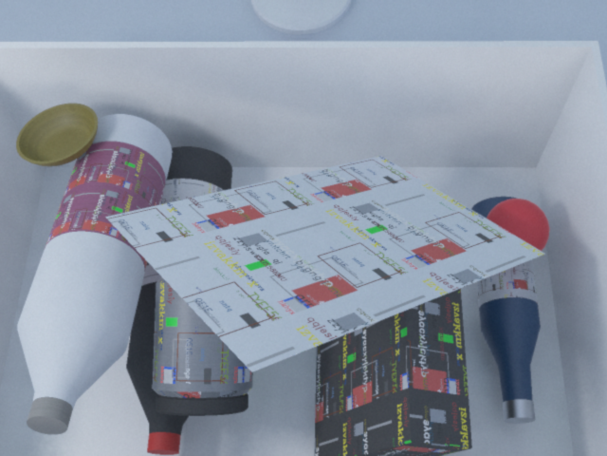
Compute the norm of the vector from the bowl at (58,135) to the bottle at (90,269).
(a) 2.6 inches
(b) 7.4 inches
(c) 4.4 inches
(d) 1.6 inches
(b) 7.4 inches
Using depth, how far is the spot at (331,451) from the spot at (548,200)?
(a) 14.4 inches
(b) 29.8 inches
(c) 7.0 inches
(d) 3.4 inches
(a) 14.4 inches
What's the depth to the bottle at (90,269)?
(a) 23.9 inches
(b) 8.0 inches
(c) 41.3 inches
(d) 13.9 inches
(a) 23.9 inches
